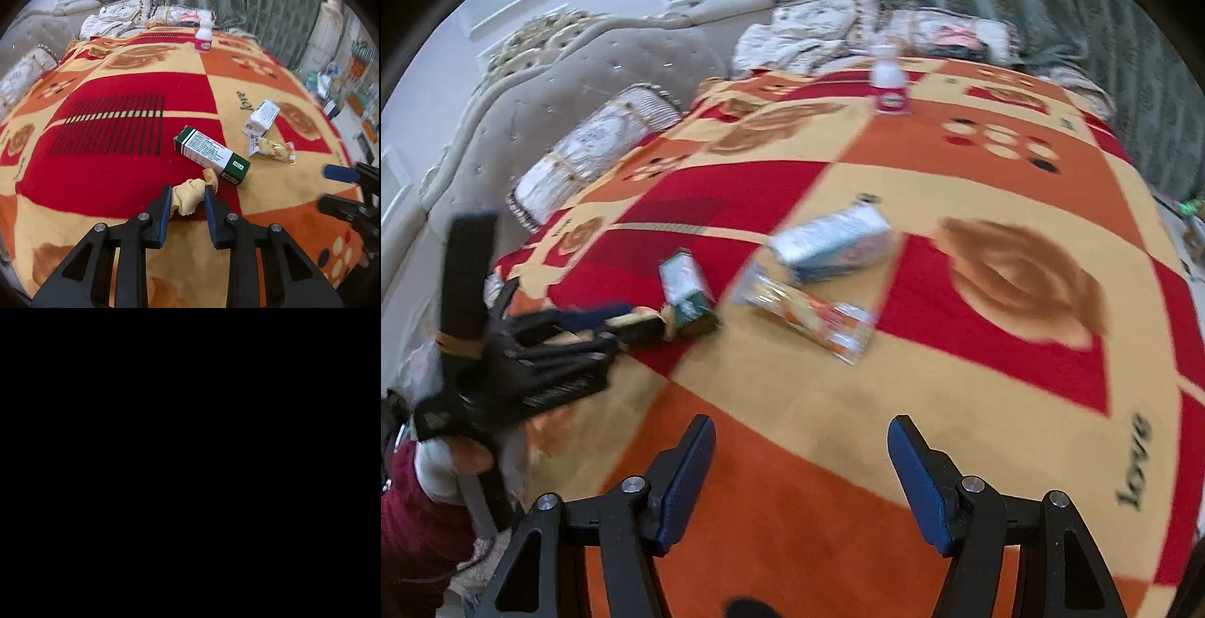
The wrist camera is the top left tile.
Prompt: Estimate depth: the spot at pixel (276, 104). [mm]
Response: 236

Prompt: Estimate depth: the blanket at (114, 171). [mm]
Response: 129

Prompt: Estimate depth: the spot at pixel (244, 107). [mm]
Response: 211

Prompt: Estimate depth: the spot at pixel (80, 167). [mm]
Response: 125

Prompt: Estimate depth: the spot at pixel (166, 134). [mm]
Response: 161

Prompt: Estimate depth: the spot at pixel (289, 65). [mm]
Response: 1565

